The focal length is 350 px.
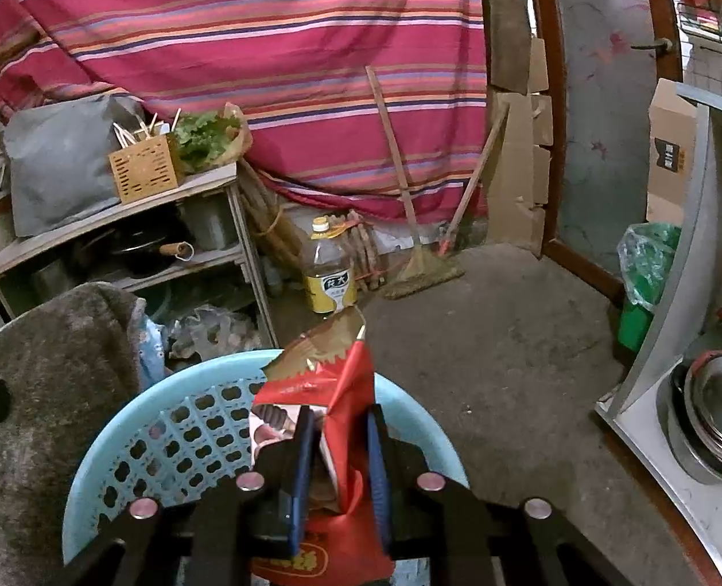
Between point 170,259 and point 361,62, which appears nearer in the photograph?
point 170,259

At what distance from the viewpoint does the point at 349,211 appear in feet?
4.115

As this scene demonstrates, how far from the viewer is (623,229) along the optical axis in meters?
0.995

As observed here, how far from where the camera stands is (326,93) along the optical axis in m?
1.043

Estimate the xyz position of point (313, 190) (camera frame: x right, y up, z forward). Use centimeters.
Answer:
(-16.1, 36.1, 119.1)

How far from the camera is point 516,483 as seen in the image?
2.061 ft

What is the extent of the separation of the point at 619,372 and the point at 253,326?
1.136 m

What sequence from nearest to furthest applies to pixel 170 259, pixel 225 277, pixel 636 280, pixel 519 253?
pixel 636 280 < pixel 170 259 < pixel 225 277 < pixel 519 253

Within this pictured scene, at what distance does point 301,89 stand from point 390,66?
0.333 metres

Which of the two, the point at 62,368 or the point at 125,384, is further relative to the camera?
the point at 125,384

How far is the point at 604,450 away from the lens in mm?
639

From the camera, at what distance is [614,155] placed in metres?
0.930

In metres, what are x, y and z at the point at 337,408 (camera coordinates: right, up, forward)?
(-0.007, -0.034, 0.101)

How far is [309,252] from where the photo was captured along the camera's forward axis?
107.2cm

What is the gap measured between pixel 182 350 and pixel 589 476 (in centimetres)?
111.5

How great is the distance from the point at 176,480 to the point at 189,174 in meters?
0.759

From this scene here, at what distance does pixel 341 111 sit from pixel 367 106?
0.094 m

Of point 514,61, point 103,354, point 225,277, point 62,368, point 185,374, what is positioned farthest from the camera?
point 514,61

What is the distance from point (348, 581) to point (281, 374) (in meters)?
0.082

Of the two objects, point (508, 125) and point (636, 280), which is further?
point (508, 125)

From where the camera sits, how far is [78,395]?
240 millimetres

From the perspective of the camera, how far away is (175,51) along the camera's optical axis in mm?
775

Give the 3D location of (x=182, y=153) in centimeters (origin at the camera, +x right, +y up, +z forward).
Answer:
(-43.7, 35.8, 75.5)
